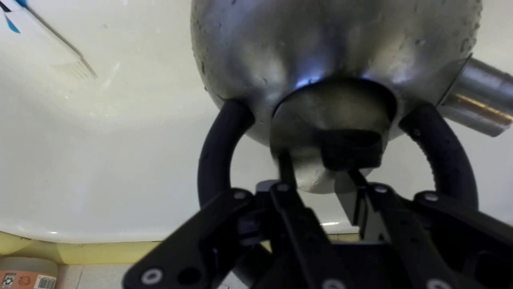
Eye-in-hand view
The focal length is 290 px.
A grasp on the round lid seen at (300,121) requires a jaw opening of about 6 cm.
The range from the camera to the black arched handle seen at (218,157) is 14 cm.
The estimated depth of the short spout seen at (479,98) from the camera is 15 cm.
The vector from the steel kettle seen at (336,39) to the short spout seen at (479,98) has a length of 9 cm.
